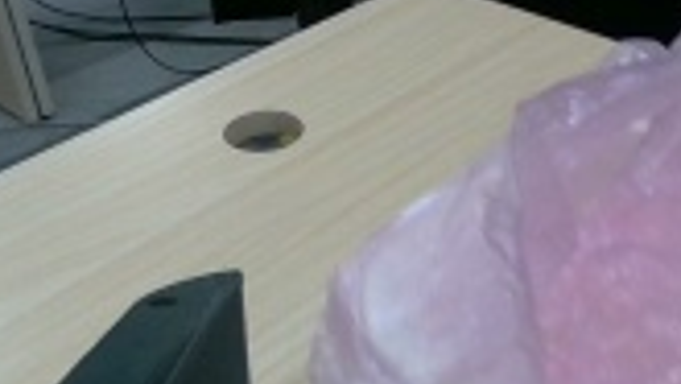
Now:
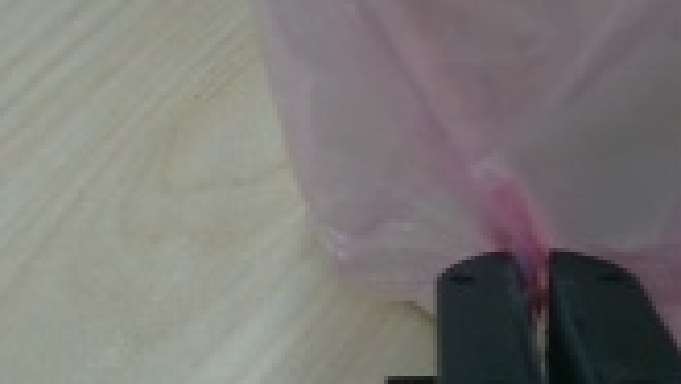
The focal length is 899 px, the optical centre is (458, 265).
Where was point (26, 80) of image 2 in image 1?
out of view
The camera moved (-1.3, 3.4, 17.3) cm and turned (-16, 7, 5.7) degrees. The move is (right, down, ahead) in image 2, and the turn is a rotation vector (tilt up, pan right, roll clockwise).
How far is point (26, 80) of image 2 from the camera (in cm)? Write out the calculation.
Match in image 1: out of view, so can't triangulate
Depth by eye ≈ 18.4 cm
